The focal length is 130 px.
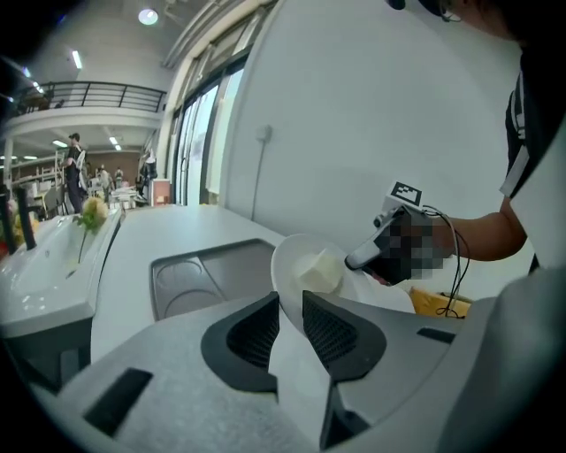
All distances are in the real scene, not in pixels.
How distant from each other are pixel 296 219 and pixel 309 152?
344mm

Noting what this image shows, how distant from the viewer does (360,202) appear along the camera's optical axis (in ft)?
1.709

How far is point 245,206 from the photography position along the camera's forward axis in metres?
0.875

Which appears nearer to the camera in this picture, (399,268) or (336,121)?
(399,268)

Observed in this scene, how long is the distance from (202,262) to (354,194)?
59.4cm

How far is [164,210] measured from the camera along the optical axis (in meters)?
0.599

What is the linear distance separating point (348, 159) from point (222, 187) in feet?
2.935

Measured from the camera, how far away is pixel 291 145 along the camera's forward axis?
25.15 inches

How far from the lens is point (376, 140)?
0.436 m

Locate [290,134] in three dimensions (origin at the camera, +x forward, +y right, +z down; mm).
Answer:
(629, 22, -486)

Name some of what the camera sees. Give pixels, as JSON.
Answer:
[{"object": "food", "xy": [317, 270]}, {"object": "plate", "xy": [291, 265]}]

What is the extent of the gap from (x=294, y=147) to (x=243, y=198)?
18.37 inches

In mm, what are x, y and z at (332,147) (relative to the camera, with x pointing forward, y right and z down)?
(539, 207, -360)

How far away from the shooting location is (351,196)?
0.537 metres

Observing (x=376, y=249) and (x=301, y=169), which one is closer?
(x=376, y=249)

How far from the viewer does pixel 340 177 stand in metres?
0.546

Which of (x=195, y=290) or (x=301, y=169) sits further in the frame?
(x=301, y=169)

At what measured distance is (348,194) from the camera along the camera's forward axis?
0.541 meters
